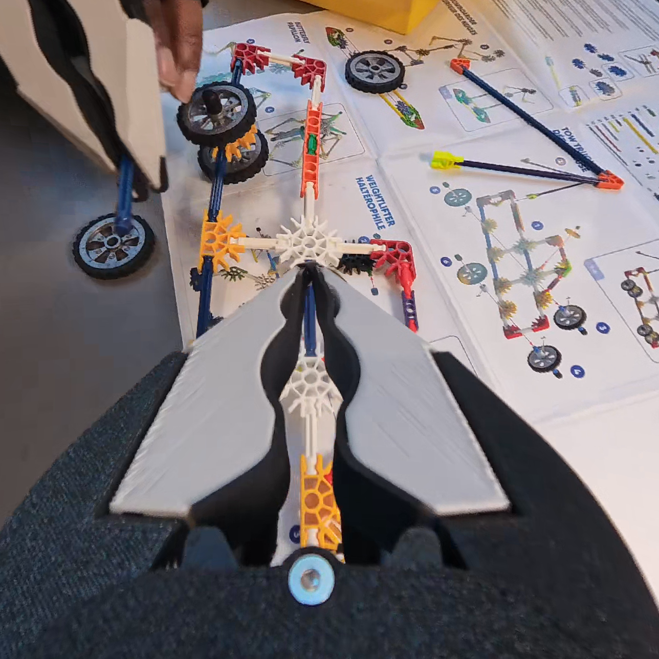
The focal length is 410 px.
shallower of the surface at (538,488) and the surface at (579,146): the surface at (538,488)
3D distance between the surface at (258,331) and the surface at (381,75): 287 mm
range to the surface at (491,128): 287 mm
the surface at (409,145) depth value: 280 mm
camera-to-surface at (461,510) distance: 66 mm
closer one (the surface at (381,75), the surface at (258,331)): the surface at (258,331)
